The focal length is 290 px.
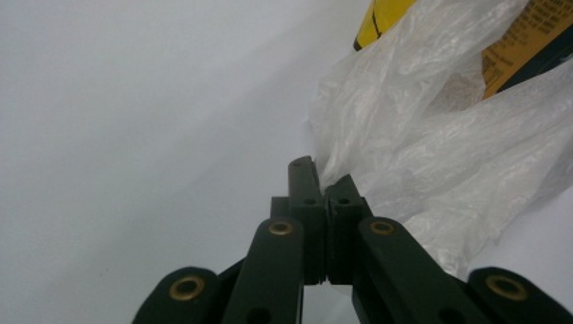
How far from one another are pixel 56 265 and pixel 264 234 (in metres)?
0.13

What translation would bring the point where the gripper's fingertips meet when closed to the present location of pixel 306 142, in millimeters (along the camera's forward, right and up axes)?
(81, 3, 21)

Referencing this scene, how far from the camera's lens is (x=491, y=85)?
164 mm

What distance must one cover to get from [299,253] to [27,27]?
270 mm

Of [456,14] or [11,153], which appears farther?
[11,153]

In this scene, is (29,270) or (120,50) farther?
(120,50)

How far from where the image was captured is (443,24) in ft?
0.42

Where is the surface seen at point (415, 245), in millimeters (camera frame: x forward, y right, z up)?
(65, 29, -19)

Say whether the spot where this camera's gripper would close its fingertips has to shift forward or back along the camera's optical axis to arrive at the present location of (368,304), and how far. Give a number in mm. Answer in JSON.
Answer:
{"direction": "back", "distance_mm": 44}

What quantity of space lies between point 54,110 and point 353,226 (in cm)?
19.8

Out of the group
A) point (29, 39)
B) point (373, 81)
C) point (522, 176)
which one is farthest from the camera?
point (29, 39)

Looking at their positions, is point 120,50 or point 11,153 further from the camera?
point 120,50

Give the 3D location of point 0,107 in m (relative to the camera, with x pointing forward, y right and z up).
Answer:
(0.177, -0.174, 0.033)

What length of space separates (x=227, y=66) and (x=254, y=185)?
0.10 metres

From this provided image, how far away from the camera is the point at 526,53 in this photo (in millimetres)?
145

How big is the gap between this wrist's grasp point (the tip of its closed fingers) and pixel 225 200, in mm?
71

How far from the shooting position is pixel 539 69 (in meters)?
0.15

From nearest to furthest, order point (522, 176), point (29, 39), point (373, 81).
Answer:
point (373, 81)
point (522, 176)
point (29, 39)

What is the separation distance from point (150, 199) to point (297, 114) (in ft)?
0.35

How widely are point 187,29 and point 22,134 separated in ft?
0.44

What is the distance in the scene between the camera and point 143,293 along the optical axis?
0.14 metres

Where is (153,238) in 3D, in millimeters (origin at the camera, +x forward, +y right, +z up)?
(151, -69, -39)

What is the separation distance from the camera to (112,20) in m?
0.23

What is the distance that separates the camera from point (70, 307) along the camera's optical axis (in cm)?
13.2

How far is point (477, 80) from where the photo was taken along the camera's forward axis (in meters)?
0.16

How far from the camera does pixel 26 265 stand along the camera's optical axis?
0.14m

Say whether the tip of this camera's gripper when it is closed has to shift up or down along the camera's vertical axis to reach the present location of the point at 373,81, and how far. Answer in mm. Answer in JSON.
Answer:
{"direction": "up", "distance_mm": 42}
